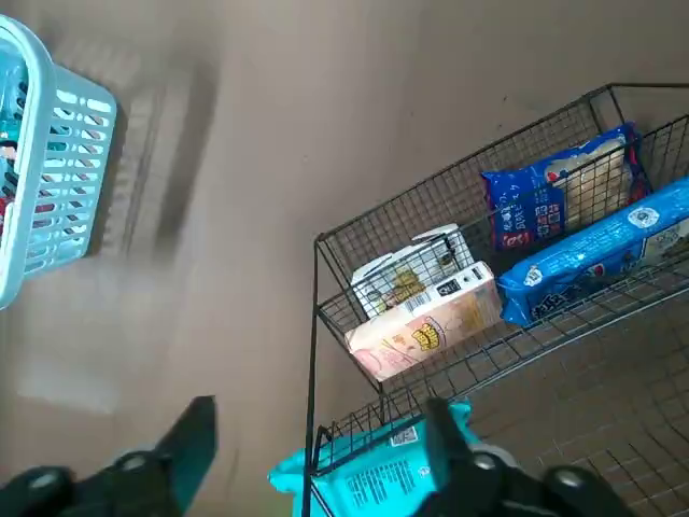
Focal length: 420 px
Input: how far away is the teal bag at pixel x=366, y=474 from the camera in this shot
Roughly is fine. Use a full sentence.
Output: The camera's distance to the teal bag at pixel x=366, y=474 comes out to 0.23 meters.
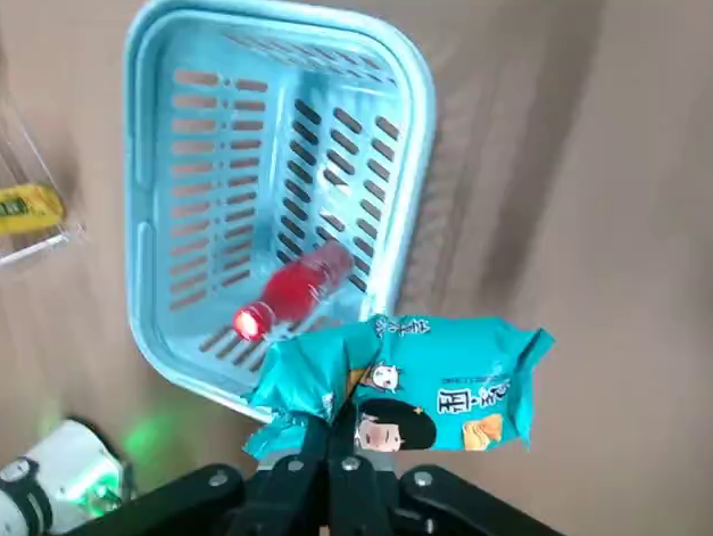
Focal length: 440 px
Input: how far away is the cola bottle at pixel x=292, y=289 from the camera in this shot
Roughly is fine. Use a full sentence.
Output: The camera's distance to the cola bottle at pixel x=292, y=289 comes out to 0.40 meters.
